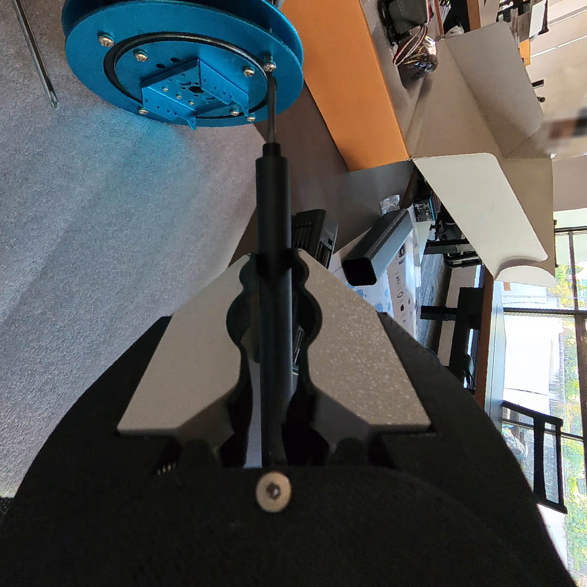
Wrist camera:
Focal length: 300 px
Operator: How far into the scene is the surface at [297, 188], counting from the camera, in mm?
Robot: Estimated at 342 mm.
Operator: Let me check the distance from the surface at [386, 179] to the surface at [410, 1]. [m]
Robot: Looks like 0.257 m.
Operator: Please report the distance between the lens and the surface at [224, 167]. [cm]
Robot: About 25.4 cm.
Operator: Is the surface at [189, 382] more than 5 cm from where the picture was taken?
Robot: yes
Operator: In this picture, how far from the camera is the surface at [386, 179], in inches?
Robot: Its depth is about 21.8 in.
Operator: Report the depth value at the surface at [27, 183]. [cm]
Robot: Around 14.9 cm.
